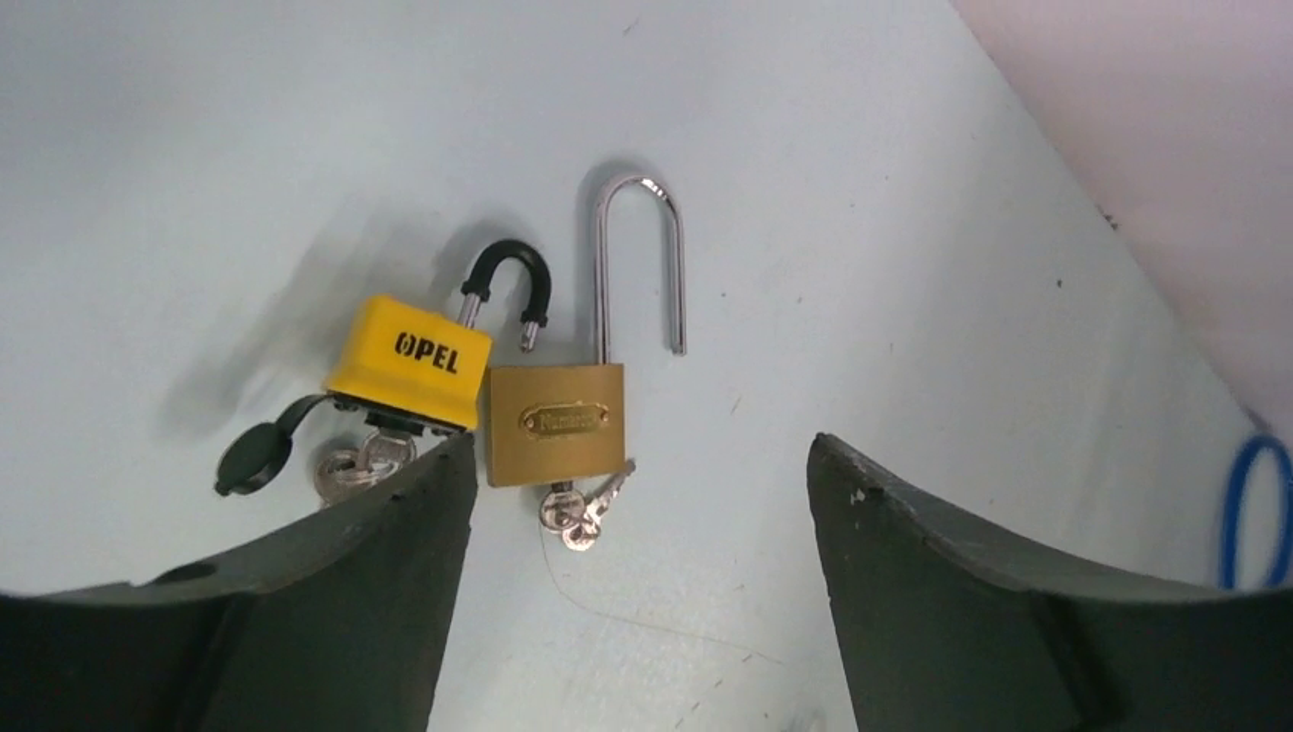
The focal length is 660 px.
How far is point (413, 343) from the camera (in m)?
0.214
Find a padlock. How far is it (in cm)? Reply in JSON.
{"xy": [554, 403], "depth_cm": 25.3}
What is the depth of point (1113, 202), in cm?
48.9
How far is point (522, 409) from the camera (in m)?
0.247
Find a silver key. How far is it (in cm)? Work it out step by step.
Position in the image: (581, 534)
Edges: (569, 548), (633, 463)
Size in pixels = √((633 − 569)² + (548 − 463)²) = 106 px
Actual size ≈ 4.5 cm
Distance = focal length × actual size / size in pixels = 660 × 4.5 / 106 = 28.0 cm
